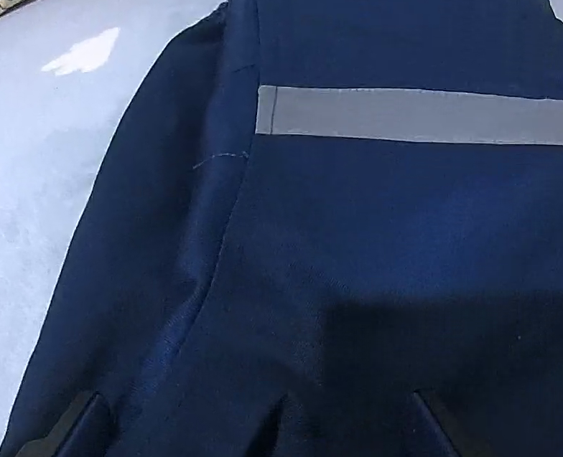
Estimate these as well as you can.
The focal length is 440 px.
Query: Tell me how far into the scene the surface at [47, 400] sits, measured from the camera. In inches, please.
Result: About 4.2 in.
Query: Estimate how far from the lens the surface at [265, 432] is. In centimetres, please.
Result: About 10.6 cm from the camera.
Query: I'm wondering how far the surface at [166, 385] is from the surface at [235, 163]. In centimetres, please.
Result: Somewhere around 8.4 cm.
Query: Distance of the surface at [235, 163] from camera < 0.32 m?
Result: yep
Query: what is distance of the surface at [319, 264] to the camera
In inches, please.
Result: 5.4 in, roughly.
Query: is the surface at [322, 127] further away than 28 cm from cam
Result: nope
